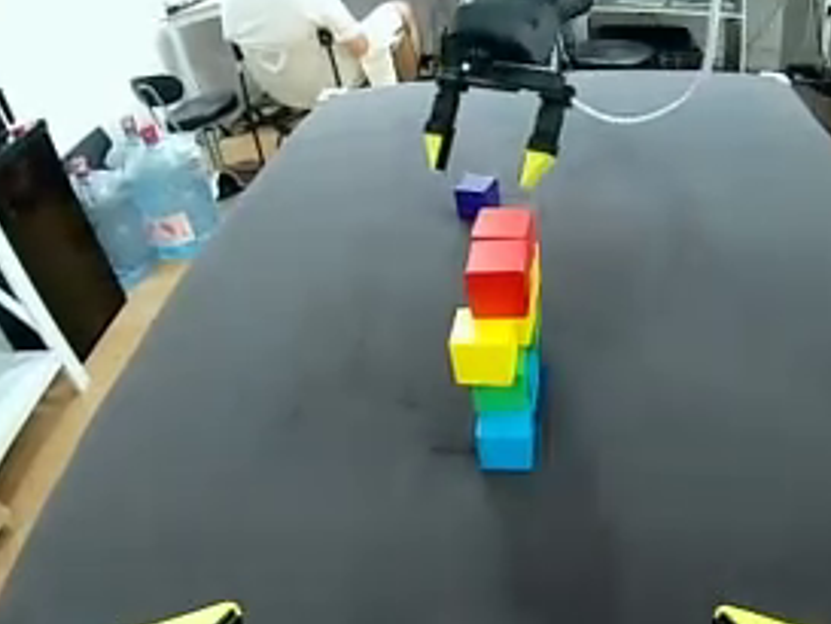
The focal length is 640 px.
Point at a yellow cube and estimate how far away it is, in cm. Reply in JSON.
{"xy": [482, 345], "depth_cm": 32.7}
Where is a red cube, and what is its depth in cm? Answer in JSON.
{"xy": [500, 263], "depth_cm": 32.6}
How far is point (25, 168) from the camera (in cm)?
143.6
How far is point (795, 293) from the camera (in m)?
0.455
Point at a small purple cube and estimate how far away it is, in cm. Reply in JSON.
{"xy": [467, 187], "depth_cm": 56.2}
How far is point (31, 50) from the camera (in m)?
1.779
